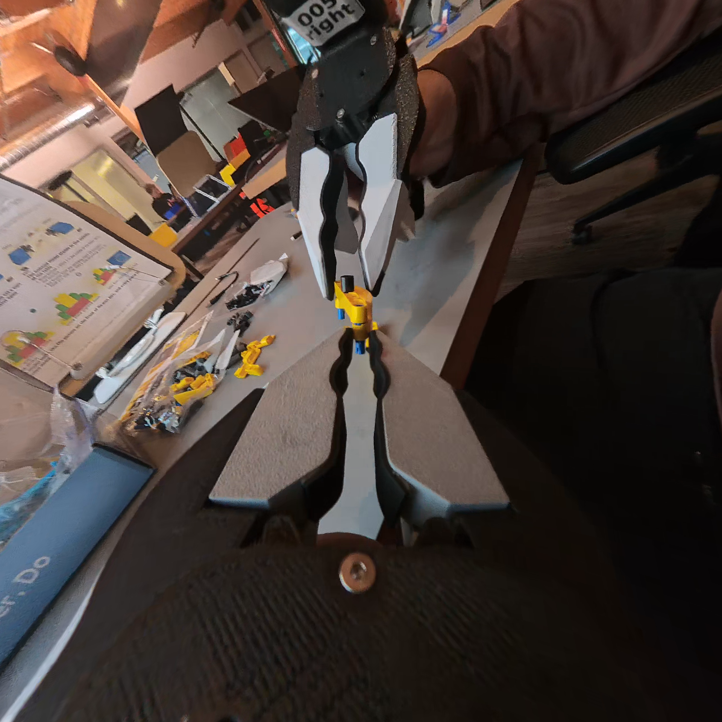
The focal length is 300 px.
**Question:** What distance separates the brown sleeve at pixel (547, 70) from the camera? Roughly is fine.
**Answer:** Looking through the camera, the brown sleeve at pixel (547, 70) is about 22 cm away.

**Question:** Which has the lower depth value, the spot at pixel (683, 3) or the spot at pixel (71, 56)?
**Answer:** Of the spot at pixel (683, 3) and the spot at pixel (71, 56), the one in front from the camera's view is the spot at pixel (683, 3).

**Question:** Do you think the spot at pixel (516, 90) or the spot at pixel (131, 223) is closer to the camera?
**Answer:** From the camera's viewpoint, the closer of the spot at pixel (516, 90) and the spot at pixel (131, 223) is the spot at pixel (516, 90).

